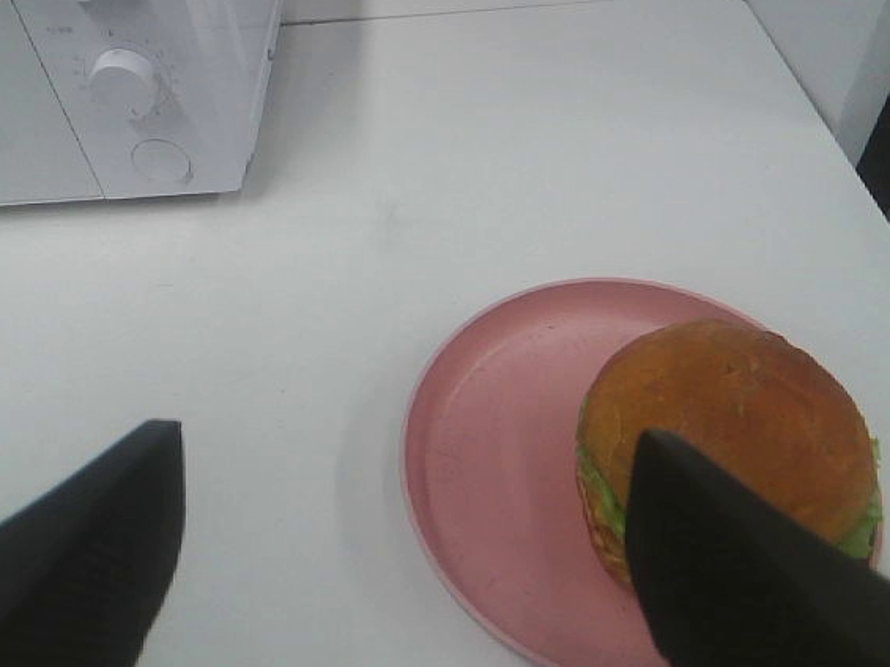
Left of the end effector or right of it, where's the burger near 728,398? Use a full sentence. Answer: For alignment with the burger near 728,398, the direction of travel is right.
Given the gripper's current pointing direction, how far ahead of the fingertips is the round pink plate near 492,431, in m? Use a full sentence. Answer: Counting only the direction the gripper points, the round pink plate near 492,431 is ahead of the jaw tips by 0.251 metres.
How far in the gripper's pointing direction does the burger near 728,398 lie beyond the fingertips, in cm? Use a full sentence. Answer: In the pointing direction, the distance still to close between the jaws and the burger near 728,398 is 15.7 centimetres.
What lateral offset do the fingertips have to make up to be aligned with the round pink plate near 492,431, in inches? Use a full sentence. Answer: For the fingers to line up with the round pink plate near 492,431, the hand should shift 1.6 inches right.
